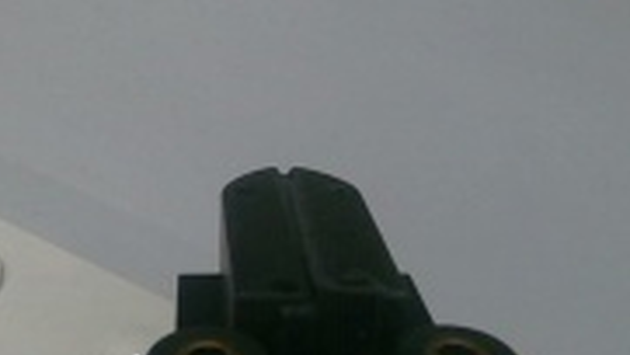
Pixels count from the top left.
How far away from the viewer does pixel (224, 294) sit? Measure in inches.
The range from the camera to pixel (224, 294) is 3.3in.

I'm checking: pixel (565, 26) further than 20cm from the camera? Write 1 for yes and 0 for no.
1

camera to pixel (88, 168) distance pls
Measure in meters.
Relative to the camera, pixel (88, 168) sits at a depth of 0.221m.

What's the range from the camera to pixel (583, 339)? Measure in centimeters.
In camera coordinates, pixel (583, 339) has a depth of 22.0cm.

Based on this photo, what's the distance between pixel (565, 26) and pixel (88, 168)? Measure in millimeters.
As the crow flies, pixel (565, 26) to pixel (88, 168) is 201mm.

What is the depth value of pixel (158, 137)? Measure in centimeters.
Along the camera's viewing axis, pixel (158, 137) is 23.6cm out.

